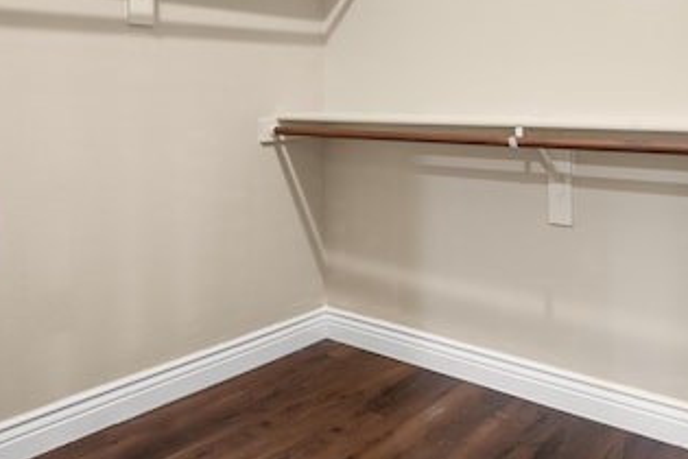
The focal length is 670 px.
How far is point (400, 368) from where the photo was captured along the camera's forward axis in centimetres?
238

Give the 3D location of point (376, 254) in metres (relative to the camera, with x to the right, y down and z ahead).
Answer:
(0.13, 0.09, 2.50)

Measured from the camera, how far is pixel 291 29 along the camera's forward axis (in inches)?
95.8

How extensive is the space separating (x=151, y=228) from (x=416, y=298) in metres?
0.88

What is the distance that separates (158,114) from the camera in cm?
213

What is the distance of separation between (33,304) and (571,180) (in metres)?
1.49

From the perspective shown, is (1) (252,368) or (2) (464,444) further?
(1) (252,368)

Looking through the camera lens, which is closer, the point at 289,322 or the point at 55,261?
the point at 55,261

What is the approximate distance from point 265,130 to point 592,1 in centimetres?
119

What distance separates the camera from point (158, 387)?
7.31 feet

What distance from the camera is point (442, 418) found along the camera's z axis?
2.00 m

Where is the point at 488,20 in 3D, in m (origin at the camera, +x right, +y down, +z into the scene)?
(0.45, -0.66, 2.01)

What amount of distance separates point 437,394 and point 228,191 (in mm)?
948

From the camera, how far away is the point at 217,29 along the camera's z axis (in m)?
2.23

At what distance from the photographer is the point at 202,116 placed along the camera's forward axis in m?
2.23

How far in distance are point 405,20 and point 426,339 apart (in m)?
1.10

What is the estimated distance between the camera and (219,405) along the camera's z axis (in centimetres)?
221

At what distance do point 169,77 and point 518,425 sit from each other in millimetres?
1462

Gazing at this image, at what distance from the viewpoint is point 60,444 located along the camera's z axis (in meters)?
2.05

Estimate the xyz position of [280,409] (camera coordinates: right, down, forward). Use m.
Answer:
(-0.17, 0.52, 2.15)

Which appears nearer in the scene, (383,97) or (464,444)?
(464,444)
